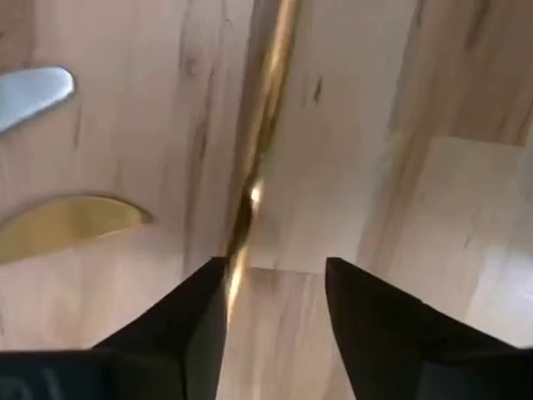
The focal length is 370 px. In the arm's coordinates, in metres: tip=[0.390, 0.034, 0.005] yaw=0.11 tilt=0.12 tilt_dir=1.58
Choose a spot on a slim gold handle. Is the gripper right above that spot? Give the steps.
Slim gold handle: at (256, 172)
Going straight down, the gripper lands at: (278, 255)
Offset right in the picture ≈ -0.007 m
Offset up in the picture ≈ 0.027 m
Picture right, in the arm's axes = (cos(yaw), sin(yaw)) = (cos(0.11), sin(0.11)) = (0.994, 0.110)
Picture up, in the arm's axes = (-sin(yaw), cos(yaw)) = (-0.110, 0.994)
Move = offset right × picture right + offset up × picture up = -0.007 × (0.994, 0.110) + 0.027 × (-0.110, 0.994) = (-0.010, 0.026) m
New position = tip + move = (0.390, 0.034) + (-0.010, 0.026) = (0.380, 0.060) m
Length of the move = √((-0.010)² + 0.026²) = 0.028 m
Lined up (within 0.02 m)? 0.028 ≥ 0.02, so no
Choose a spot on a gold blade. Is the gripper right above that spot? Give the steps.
Gold blade: at (32, 235)
Going straight down, the gripper lands at: (278, 255)
Offset right in the picture ≈ -0.076 m
Offset up in the picture ≈ 0.008 m
Picture right, in the arm's axes = (cos(yaw), sin(yaw)) = (cos(0.11), sin(0.11)) = (0.994, 0.110)
Picture up, in the arm's axes = (-sin(yaw), cos(yaw)) = (-0.110, 0.994)
Move = offset right × picture right + offset up × picture up = -0.076 × (0.994, 0.110) + 0.008 × (-0.110, 0.994) = (-0.076, 0.000) m
New position = tip + move = (0.390, 0.034) + (-0.076, 0.000) = (0.314, 0.034) m
Length of the move = √((-0.076)² + 0.000²) = 0.076 m
Lined up (within 0.02 m)? 0.076 ≥ 0.02, so no
